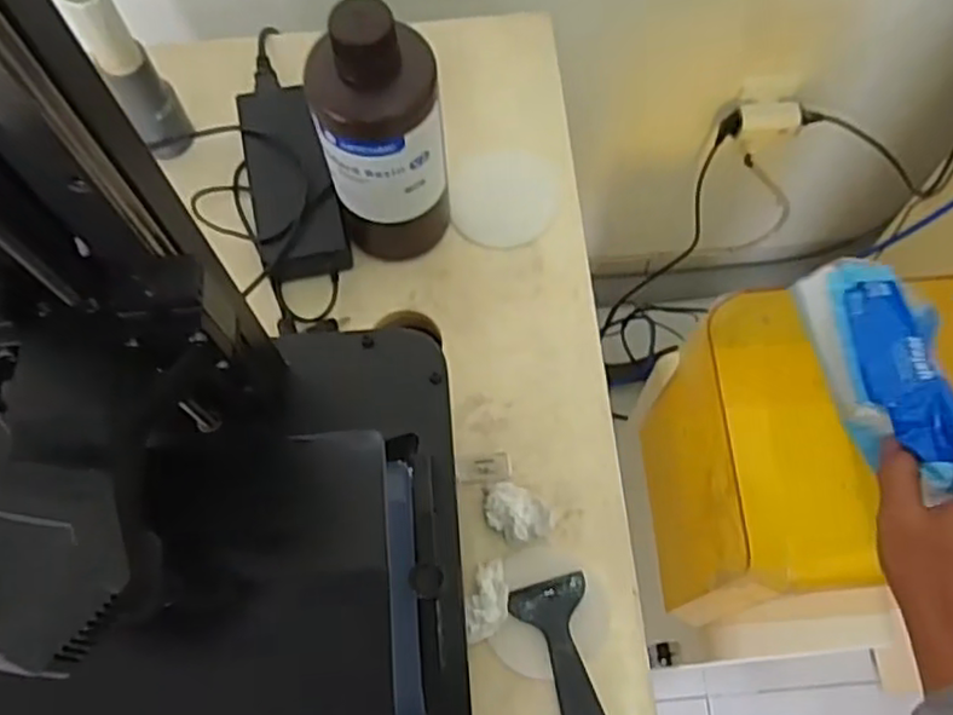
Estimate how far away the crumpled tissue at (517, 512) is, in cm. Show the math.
Edge pixels: (483, 513), (550, 513)
True size ≈ 4.9 cm
Apparent size = 550 - 483 = 67 px
Focal length ≈ 780 px
Depth = focal length · true size / apparent size = 780 · 4.9 / 67 = 57.0 cm
